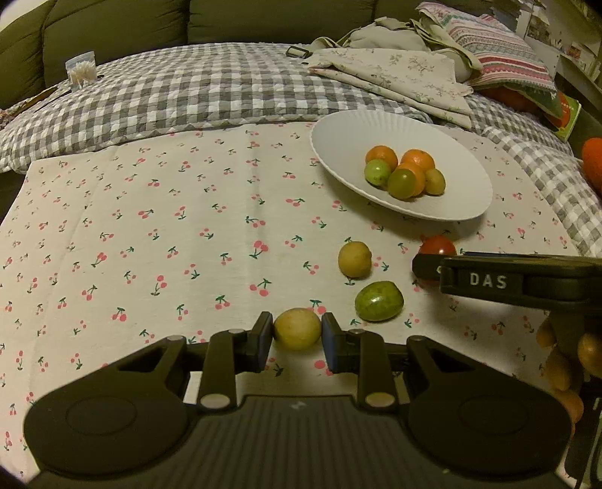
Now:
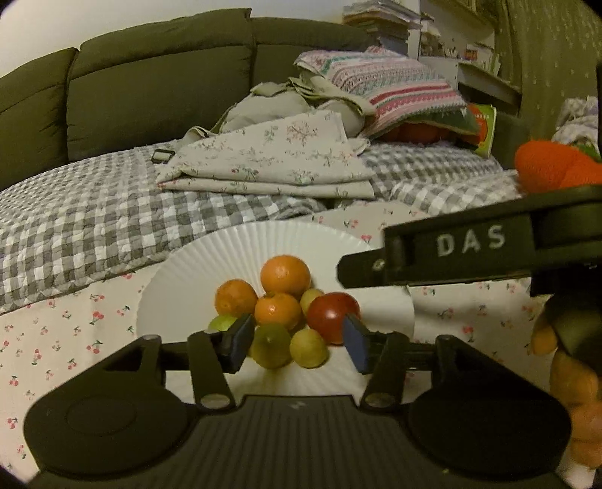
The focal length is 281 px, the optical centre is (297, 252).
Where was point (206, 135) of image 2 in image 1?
[335, 46]
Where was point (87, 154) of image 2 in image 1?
[209, 40]
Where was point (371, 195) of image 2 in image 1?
[469, 127]
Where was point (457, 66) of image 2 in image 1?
[558, 57]
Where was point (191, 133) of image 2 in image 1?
[318, 41]
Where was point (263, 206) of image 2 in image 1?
[391, 107]
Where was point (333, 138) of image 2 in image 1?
[446, 78]
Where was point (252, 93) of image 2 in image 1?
[376, 23]
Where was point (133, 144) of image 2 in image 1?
[256, 40]
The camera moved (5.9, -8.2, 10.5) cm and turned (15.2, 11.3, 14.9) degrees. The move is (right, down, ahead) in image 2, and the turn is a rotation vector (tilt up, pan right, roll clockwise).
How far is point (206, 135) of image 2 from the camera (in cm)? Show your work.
Same point in image 1: (335, 46)
Lens distortion: too large to triangulate
Depth by eye ≈ 55.5 cm
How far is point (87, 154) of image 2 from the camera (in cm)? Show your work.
Same point in image 1: (209, 40)
Lens distortion: too large to triangulate
Depth by eye ≈ 58.0 cm
